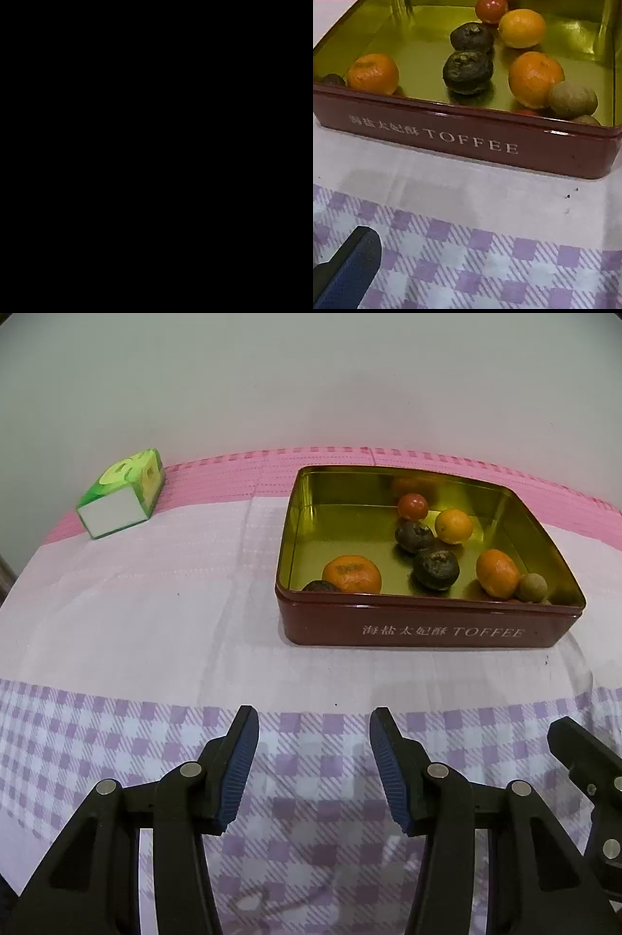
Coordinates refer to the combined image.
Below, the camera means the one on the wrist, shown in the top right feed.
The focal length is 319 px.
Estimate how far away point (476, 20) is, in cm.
30.1
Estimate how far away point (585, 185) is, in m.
0.196
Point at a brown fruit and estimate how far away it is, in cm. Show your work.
Pixel: (573, 99)
Edges: (548, 99), (597, 99)
Size in pixels = 597 - 548 = 49 px
Physical size ~ 3.2 cm
Distance = focal length * physical size / size in pixels = 319 * 3.2 / 49 = 20.8 cm
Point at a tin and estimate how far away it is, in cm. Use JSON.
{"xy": [475, 142], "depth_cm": 19.2}
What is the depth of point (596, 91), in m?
0.243
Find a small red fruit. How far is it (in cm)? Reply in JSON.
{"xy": [491, 9], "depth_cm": 27.7}
